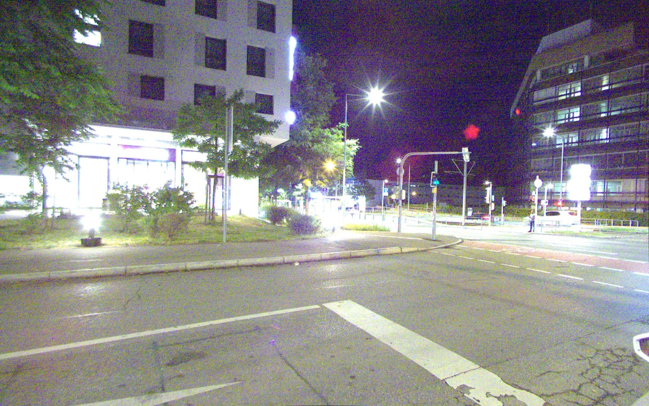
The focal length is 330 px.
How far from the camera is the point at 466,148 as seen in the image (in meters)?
25.1

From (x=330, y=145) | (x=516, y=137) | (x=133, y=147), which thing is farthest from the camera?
(x=516, y=137)

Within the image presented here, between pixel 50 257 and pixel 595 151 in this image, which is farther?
pixel 595 151

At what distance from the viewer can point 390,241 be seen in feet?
37.1

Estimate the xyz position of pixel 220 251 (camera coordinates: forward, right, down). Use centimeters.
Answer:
(801, -257, 106)

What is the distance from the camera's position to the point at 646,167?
45047mm

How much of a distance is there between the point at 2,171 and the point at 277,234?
15.5 meters

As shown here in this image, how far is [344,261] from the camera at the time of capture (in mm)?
8116

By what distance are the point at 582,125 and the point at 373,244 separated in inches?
2304

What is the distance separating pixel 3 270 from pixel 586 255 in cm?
1439

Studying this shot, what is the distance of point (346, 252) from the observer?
30.3 ft

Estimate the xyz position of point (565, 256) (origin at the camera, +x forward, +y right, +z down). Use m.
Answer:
(10.19, 7.29, 1.51)

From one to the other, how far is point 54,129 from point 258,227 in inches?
281

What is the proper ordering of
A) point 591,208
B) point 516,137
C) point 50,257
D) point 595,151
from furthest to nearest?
point 516,137
point 595,151
point 591,208
point 50,257

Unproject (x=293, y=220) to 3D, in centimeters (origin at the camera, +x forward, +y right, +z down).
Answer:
(1226, -123, 54)

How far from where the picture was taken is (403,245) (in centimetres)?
1085

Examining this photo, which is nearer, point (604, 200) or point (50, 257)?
point (50, 257)

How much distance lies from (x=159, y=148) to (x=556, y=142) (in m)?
59.7

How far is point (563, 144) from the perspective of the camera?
5451cm

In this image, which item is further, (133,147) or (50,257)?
(133,147)

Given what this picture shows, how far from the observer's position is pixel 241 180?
21.0 m

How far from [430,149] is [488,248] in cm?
1298

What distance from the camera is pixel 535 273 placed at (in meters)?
7.44
